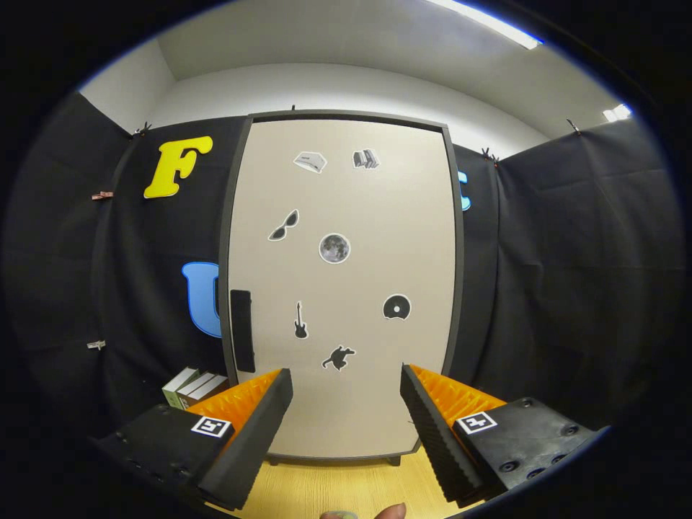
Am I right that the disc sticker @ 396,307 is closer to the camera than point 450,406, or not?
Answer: no
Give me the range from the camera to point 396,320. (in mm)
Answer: Point 396,320 sits about 326 millimeters away.
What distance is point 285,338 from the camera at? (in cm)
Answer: Roughly 31.4 centimeters from the viewpoint.
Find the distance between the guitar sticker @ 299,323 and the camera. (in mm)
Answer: Maybe 317 millimeters.
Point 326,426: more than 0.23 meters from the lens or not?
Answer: yes
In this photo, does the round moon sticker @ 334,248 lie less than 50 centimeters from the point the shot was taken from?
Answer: yes
